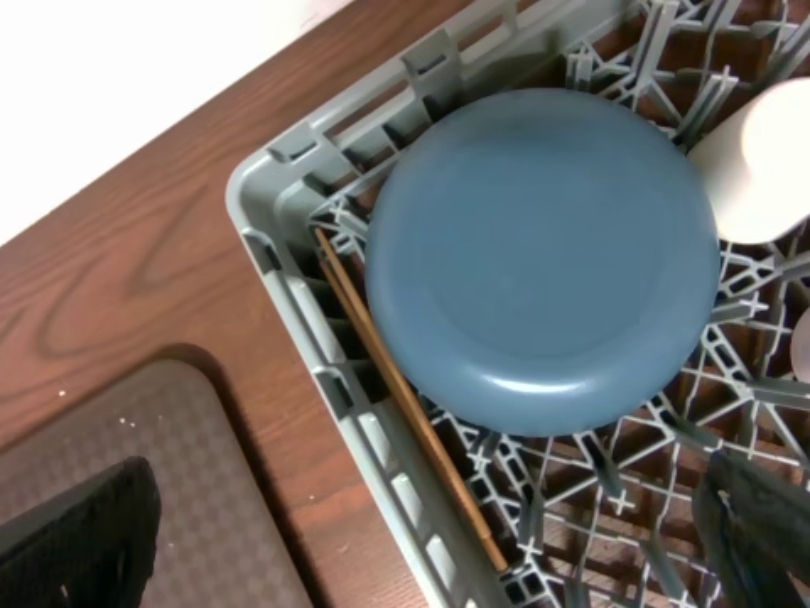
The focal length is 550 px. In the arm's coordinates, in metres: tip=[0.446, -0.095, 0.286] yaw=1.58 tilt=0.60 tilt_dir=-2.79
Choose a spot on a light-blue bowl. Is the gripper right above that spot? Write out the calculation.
Light-blue bowl: at (545, 247)
Spot straight below the gripper: (505, 417)
Offset right in the image ≈ 0.023 m
Offset up in the image ≈ 0.085 m
Image right, in the arm's axes = (cos(yaw), sin(yaw)) = (cos(1.58), sin(1.58)) = (-0.009, 1.000)
Image up, in the arm's axes = (-sin(yaw), cos(yaw)) = (-1.000, -0.009)
Move = offset right * image right + offset up * image up = 0.023 * (-0.009, 1.000) + 0.085 * (-1.000, -0.009) = (-0.085, 0.022) m
Goal = tip + move = (0.446, -0.095) + (-0.085, 0.022) = (0.361, -0.073) m
Distance to move = sqrt((-0.085)^2 + 0.022^2) = 0.088 m
Lined up (within 0.02 m)? 0.088 >= 0.02, so no
